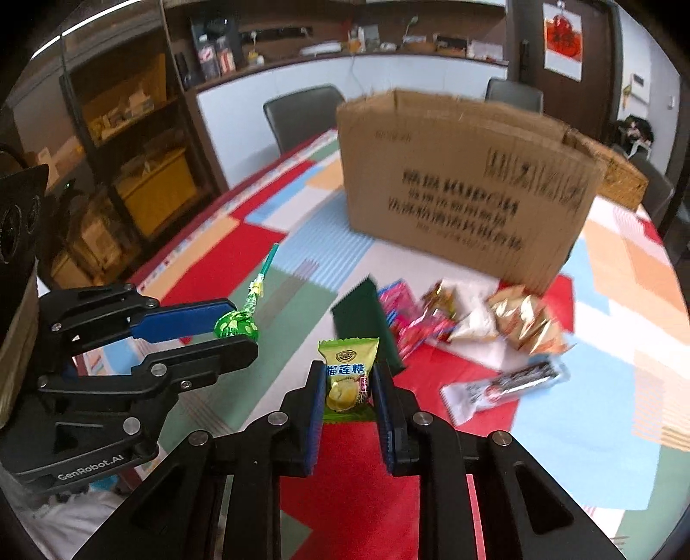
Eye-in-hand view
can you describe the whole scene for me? a table with a colorful patchwork-style cloth has a pile of wrapped snacks and a large cardboard box on it, with black grippers reaching in from the front and left. behind it are dark chairs, a white counter with clutter on top, and shelves holding boxes. a red and white decoration hangs on a dark door at the back.
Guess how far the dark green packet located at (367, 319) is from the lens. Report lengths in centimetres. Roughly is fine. It's roughly 20 centimetres from the lens.
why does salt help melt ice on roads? salt dissolves into the thin layer of water on the ice and lowers its freezing point.
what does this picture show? two black grippers hold a lollipop and a small wrapped candy over a colorful table with more wrapped snacks and a cardboard box.
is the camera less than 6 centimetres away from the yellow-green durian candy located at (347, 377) no
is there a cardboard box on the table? yes, there's a big one
